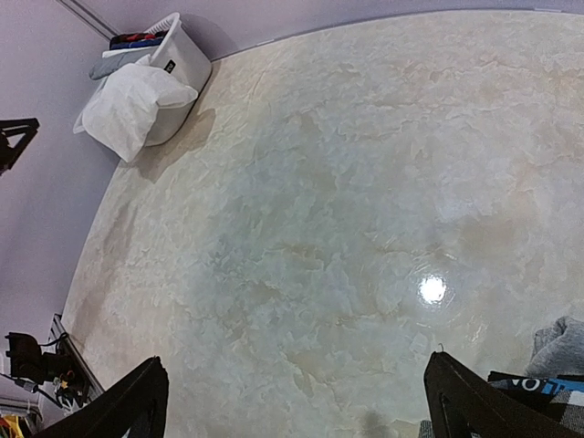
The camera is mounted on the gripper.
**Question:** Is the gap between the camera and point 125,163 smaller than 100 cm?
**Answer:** yes

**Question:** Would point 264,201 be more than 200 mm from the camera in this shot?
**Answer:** yes

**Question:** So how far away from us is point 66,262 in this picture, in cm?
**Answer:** 65.2

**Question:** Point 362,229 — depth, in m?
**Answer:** 0.295

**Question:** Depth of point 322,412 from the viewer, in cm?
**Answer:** 24.3

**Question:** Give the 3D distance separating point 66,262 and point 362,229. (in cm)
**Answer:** 75.2

